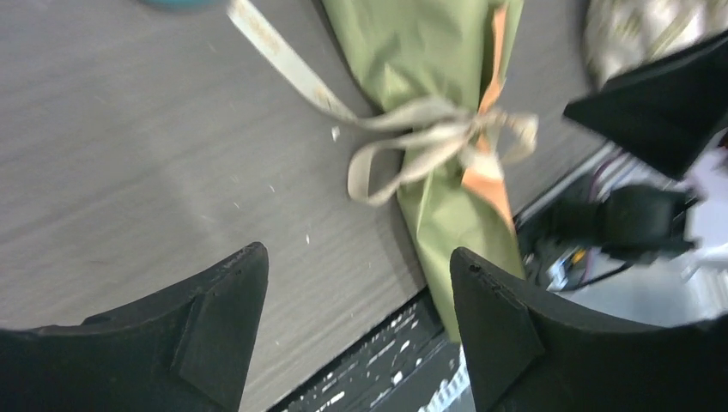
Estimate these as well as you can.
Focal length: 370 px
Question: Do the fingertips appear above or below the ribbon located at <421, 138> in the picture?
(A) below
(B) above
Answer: A

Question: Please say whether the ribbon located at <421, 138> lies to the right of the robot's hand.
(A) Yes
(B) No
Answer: A

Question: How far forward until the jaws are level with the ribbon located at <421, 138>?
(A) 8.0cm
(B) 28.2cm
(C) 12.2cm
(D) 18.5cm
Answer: D

